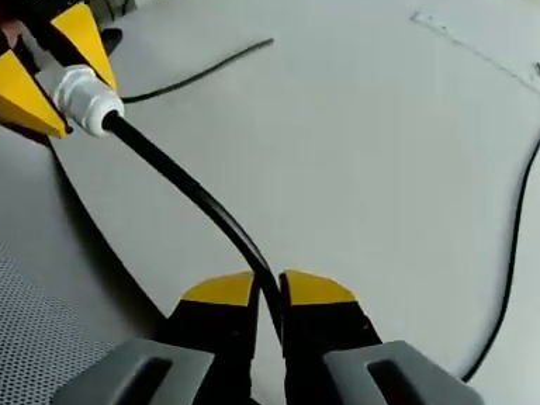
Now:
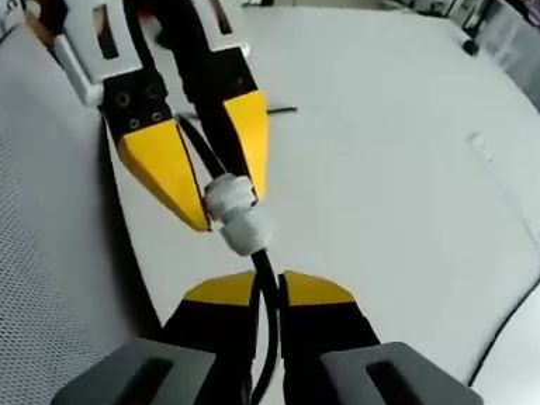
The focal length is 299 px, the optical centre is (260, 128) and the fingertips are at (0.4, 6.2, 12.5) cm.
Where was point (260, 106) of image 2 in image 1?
[86, 13]
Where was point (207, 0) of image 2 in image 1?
out of view
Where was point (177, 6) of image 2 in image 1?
out of view
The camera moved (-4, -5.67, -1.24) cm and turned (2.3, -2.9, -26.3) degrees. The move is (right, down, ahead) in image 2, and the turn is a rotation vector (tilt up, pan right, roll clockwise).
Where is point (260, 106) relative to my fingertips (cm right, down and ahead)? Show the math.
In image 1: (86, 13)
Lens distortion: too large to triangulate
Depth by eye ≈ 13.6 cm
Right of the camera = (x - centre x) × depth / focal length = (260 - 260) × 13.6 / 299 = 0.0 cm
Down from the camera = (y - centre y) × depth / focal length = (106 - 128) × 13.6 / 299 = -1.0 cm
From the fingertips = (right, down, depth) - fingertips = (0.0, -1.0, 13.6) - (0.4, 6.2, 12.5) = (-0.4, -7.2, 1.1) cm
Between the fingers? no
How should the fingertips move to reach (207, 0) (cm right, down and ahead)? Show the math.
In image 1: out of view, so can't triangulate
Depth by eye ≈ 13.5 cm
Right of the camera ≈ -2.6 cm
Down from the camera ≈ -6.3 cm
From the fingertips = (right, down, depth) - fingertips = (-2.6, -6.3, 13.5) - (0.4, 6.2, 12.5) = (-3.0, -12.5, 1.0) cm
Between the fingers? no
